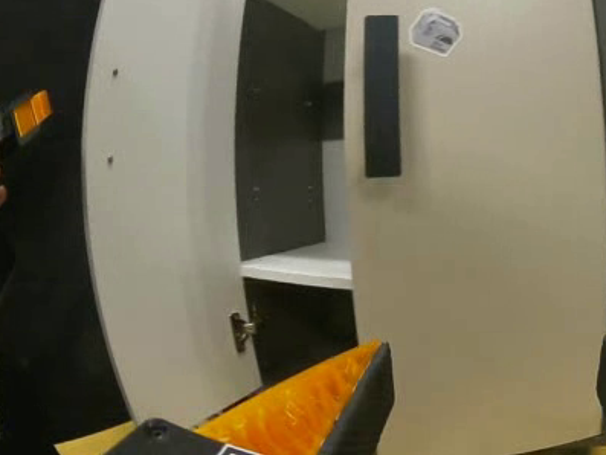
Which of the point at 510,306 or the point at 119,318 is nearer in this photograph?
the point at 510,306

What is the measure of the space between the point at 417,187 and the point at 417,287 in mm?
91

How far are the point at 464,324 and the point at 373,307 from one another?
76 mm

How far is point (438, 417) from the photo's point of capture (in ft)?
1.188

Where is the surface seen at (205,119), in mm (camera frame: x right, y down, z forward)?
(-150, -164, 635)

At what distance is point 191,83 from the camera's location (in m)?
0.602

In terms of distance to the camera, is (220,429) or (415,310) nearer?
(220,429)

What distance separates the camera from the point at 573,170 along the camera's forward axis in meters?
0.329

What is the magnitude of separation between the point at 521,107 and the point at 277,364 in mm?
616

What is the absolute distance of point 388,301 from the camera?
1.193 feet

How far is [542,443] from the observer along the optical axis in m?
0.344

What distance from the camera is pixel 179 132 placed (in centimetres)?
59.6

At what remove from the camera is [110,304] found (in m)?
0.506

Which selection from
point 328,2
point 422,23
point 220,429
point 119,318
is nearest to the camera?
point 220,429

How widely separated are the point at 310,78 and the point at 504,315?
0.658m

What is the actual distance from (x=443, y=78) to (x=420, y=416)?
1.074 feet

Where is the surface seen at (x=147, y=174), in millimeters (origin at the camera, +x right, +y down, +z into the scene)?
(-207, -67, 558)

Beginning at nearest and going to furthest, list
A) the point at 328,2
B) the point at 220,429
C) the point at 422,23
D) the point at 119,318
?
the point at 220,429
the point at 422,23
the point at 119,318
the point at 328,2

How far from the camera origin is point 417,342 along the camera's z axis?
0.362 metres

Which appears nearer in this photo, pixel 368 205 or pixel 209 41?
pixel 368 205

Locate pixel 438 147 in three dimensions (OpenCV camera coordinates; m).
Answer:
(0.106, -0.072, 0.349)

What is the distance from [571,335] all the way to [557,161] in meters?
0.172

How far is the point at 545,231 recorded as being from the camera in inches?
13.28
